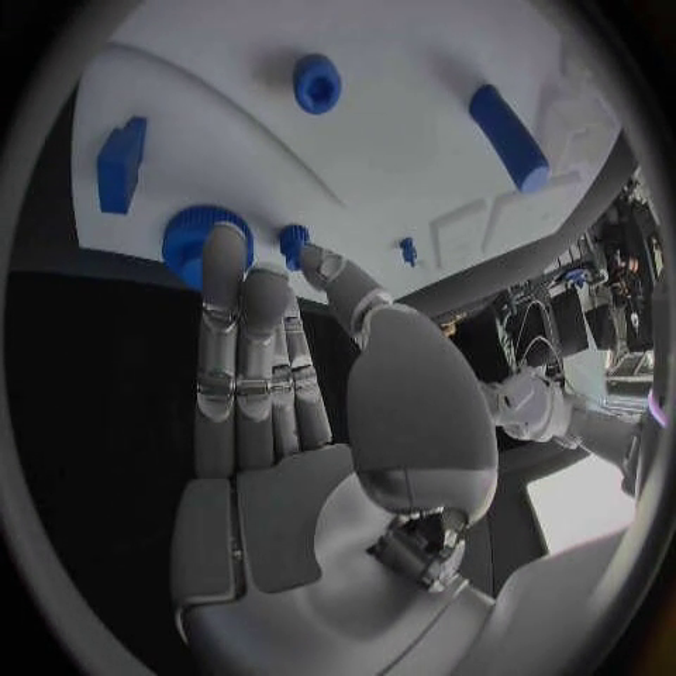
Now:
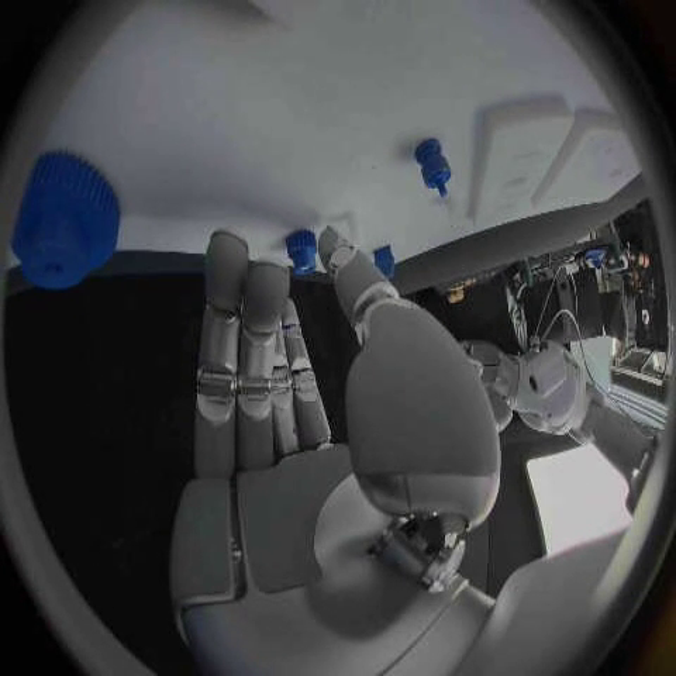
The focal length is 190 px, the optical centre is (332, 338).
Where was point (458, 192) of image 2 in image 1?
[427, 257]
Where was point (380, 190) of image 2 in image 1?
[381, 261]
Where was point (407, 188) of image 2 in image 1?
[396, 259]
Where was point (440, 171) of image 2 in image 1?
[411, 255]
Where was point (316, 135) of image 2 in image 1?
[354, 241]
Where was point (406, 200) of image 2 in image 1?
[395, 265]
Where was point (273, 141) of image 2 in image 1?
[335, 242]
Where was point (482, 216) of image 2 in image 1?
[448, 266]
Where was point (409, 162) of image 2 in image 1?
[396, 248]
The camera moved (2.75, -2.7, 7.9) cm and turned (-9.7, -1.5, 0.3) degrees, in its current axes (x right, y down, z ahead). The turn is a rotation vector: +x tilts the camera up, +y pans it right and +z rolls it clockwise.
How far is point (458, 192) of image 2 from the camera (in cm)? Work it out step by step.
In image 1: (427, 257)
Lens distortion: too large to triangulate
Depth ≈ 10.0 cm
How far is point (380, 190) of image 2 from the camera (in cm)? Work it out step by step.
In image 1: (381, 261)
Lens distortion: too large to triangulate
Depth ≈ 9.6 cm
